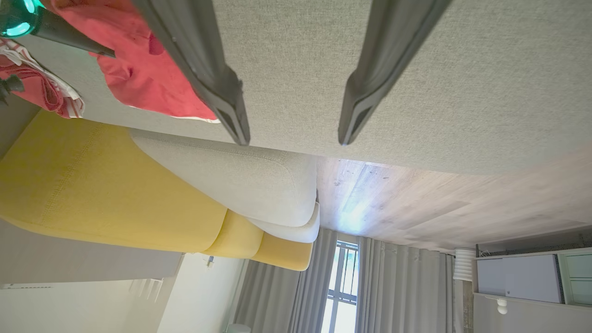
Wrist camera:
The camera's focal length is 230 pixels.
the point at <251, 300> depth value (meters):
3.3
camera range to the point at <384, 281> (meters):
3.3
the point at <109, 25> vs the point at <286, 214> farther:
point at <286, 214>
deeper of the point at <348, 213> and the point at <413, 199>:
point at <348, 213>
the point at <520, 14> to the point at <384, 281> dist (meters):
3.8
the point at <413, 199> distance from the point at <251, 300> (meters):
2.9
